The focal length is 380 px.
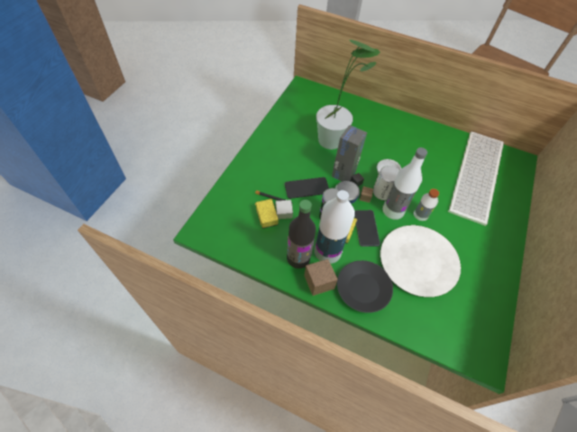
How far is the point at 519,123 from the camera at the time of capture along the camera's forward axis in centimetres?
144.9

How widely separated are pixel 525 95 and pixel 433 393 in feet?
3.84

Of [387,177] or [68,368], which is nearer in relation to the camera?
[387,177]

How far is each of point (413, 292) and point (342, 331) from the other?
76.2cm

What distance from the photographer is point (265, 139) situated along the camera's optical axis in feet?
4.95

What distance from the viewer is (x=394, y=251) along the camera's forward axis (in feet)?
4.08

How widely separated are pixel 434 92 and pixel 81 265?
1864mm

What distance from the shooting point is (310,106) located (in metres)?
1.62

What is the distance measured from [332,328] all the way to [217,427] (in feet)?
2.17

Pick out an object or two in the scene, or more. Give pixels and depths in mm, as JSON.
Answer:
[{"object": "sponge", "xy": [267, 213], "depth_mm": 1269}, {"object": "plate", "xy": [420, 261], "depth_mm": 1232}, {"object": "bottle", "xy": [426, 205], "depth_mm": 1254}, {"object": "keyboard", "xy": [477, 178], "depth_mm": 1420}]

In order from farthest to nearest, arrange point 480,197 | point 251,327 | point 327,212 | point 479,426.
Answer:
point 480,197, point 327,212, point 251,327, point 479,426

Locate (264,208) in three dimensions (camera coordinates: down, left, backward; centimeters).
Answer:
(-2.6, 8.0, -128.0)

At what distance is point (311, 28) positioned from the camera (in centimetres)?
152.3

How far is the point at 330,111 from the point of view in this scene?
4.704 feet

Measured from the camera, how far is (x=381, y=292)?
116.3 centimetres

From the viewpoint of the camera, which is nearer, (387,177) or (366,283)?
(366,283)

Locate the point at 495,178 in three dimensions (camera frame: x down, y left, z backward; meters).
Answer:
(-0.140, -0.773, -1.423)

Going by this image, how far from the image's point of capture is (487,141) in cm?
152.4
